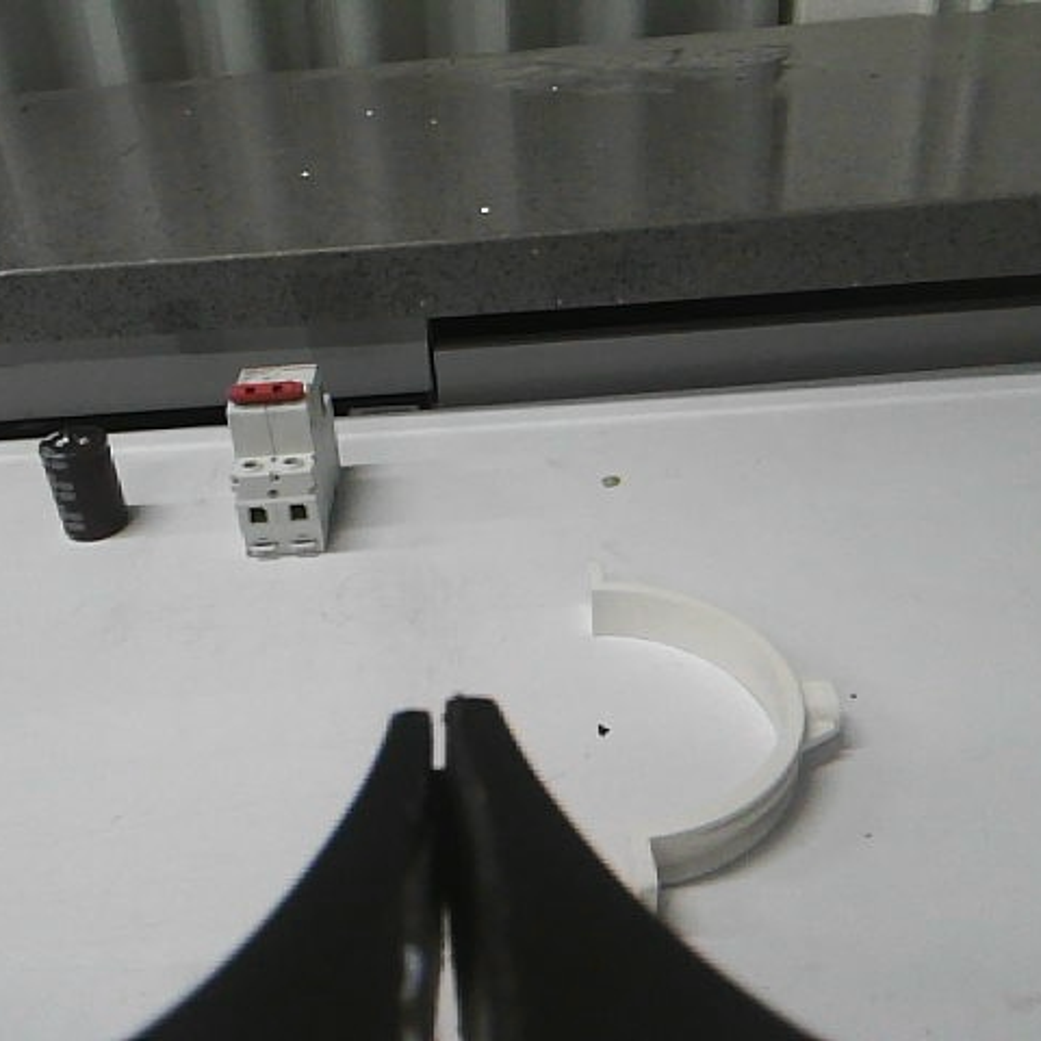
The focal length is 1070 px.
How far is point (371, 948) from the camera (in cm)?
7.0
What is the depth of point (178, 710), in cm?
38.9
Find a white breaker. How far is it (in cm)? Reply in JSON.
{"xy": [283, 478], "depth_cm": 45.1}
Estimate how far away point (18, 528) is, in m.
0.513
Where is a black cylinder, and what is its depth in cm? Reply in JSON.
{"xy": [76, 454], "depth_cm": 47.6}
